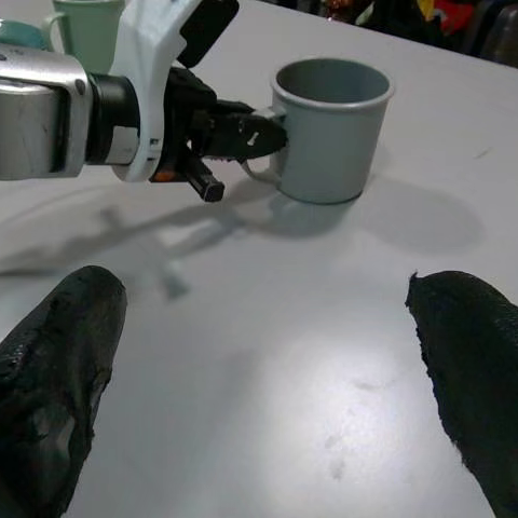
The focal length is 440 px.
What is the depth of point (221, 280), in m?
0.287
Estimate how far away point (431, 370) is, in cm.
9.3
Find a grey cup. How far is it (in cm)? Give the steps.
Position in the image: (330, 145)
Edges: (295, 199), (343, 61)
Size in the image = sqrt((343 - 295)^2 + (199 - 61)^2) = 146 px
True size: about 11.1 cm
Distance = focal length * true size / size in the image = 440 * 11.1 / 146 = 33.5 cm
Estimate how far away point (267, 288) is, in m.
0.283
